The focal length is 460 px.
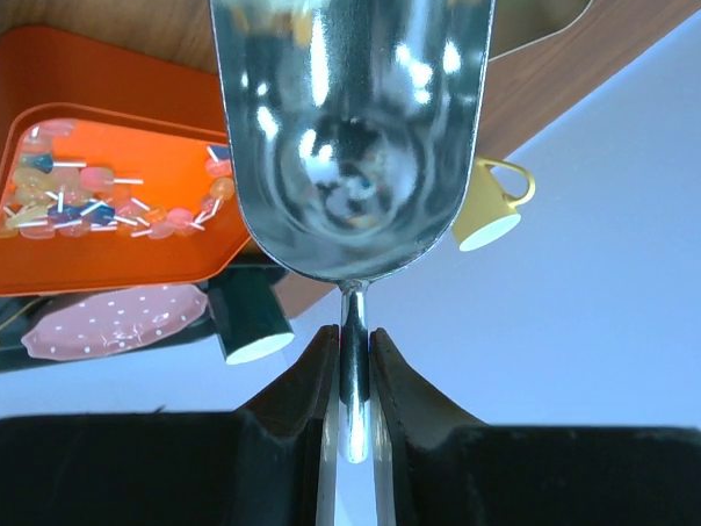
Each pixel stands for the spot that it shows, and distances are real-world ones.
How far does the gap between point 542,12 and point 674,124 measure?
1.020ft

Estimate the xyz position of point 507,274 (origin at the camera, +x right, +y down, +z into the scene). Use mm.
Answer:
(225, 17, 647)

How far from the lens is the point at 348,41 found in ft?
0.322

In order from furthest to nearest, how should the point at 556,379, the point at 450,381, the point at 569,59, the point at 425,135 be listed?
the point at 450,381, the point at 556,379, the point at 569,59, the point at 425,135

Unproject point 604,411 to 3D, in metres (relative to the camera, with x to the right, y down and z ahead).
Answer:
(0.323, 0.189, 0.569)

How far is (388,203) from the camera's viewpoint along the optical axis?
116 millimetres

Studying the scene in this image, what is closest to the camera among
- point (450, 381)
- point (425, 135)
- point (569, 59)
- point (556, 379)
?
point (425, 135)

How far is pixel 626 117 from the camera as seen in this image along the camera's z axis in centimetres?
54.7

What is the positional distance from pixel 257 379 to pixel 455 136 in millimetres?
833

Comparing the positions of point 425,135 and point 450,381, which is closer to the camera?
point 425,135

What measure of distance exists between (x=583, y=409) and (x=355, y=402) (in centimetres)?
57.4

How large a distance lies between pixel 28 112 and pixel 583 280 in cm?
59.1

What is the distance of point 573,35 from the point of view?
433mm

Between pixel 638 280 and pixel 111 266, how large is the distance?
573 millimetres

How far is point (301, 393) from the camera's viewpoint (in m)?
0.083

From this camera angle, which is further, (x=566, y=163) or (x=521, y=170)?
(x=566, y=163)

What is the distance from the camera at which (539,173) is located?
61.6cm

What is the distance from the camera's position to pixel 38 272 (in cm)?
34.6

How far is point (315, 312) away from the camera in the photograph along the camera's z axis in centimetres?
90.9

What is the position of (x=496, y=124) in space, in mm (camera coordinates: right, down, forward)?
(171, -162, 532)

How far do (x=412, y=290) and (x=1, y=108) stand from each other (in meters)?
0.604

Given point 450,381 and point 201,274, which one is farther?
point 450,381

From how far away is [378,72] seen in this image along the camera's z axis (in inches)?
4.02
